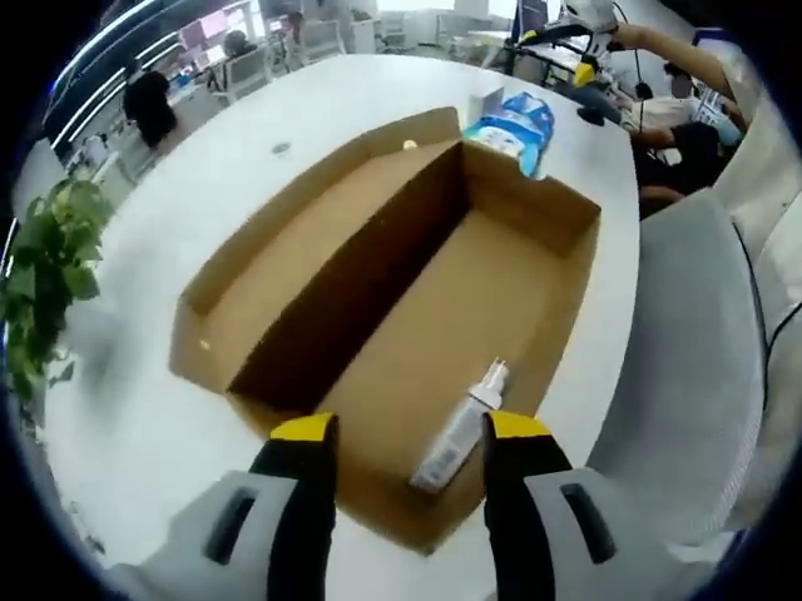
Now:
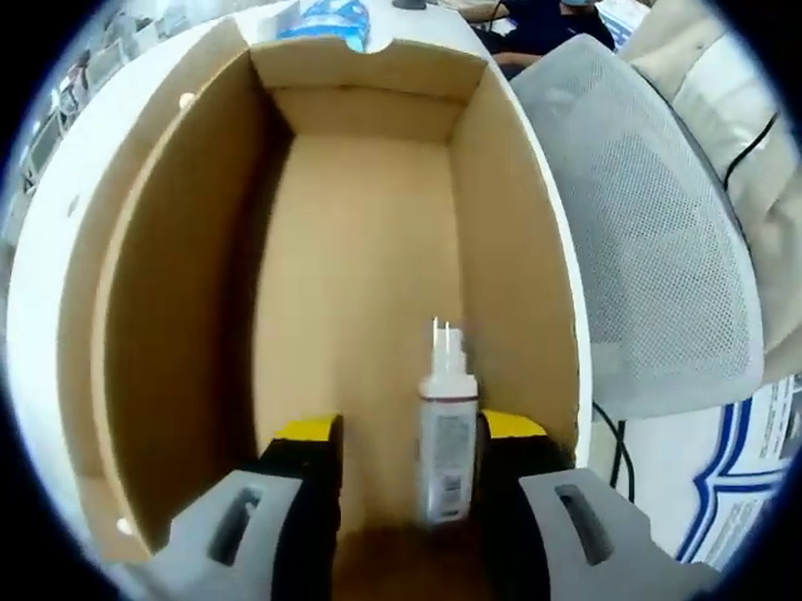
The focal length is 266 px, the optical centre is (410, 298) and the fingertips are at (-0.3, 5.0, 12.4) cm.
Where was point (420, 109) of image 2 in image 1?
[552, 227]
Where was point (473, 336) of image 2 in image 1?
[515, 374]
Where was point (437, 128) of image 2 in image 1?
[560, 244]
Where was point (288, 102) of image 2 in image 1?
[474, 186]
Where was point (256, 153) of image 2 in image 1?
[438, 217]
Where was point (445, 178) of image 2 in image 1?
[551, 281]
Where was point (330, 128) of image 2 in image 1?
[495, 213]
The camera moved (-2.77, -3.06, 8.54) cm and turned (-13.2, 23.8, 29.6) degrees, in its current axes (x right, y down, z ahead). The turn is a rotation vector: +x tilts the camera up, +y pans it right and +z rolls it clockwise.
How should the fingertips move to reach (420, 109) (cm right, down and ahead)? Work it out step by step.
Match in image 1: (552, 227)
Lens distortion: too large to triangulate
Depth by eye ≈ 15.5 cm
Right of the camera ≈ 0.7 cm
Down from the camera ≈ -13.5 cm
Offset = (right, down, depth) − fingertips = (0.7, -13.5, 15.5) − (-0.3, 5.0, 12.4) = (1.0, -18.5, 3.1) cm
Between the fingers? no
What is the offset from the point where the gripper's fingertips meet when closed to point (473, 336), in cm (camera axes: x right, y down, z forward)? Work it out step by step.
Match in image 1: (515, 374)
Lens distortion: too large to triangulate
Depth by eye ≈ 14.6 cm
Right of the camera = (x − centre x) × depth / focal length = (473 − 410) × 14.6 / 266 = 3.5 cm
Down from the camera = (y − centre y) × depth / focal length = (336 − 298) × 14.6 / 266 = 2.1 cm
Offset = (right, down, depth) − fingertips = (3.5, 2.1, 14.6) − (-0.3, 5.0, 12.4) = (3.8, -2.9, 2.2) cm
Between the fingers? no
